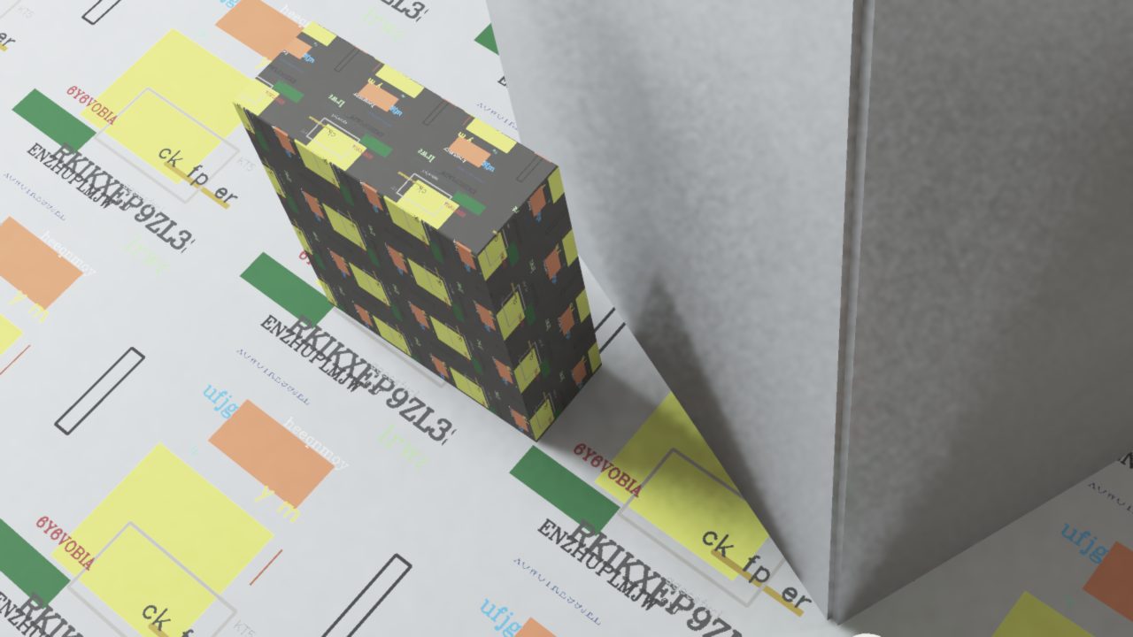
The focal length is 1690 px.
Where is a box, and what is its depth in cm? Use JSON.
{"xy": [427, 226], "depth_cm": 85.0}
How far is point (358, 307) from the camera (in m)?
1.05
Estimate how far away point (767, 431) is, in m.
0.85
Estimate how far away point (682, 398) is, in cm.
101.0
